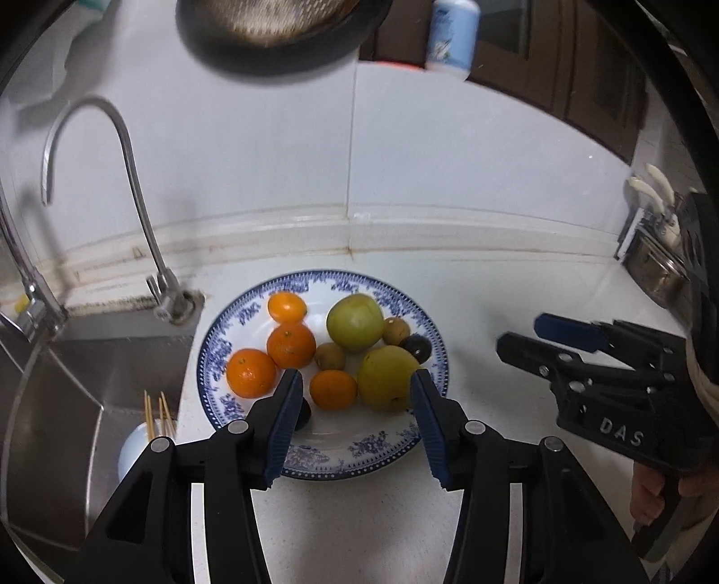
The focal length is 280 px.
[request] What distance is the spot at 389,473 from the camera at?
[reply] 16.7 centimeters
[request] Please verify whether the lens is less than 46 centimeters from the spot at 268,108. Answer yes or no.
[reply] Yes
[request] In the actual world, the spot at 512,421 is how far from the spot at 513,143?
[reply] 35.7 centimeters
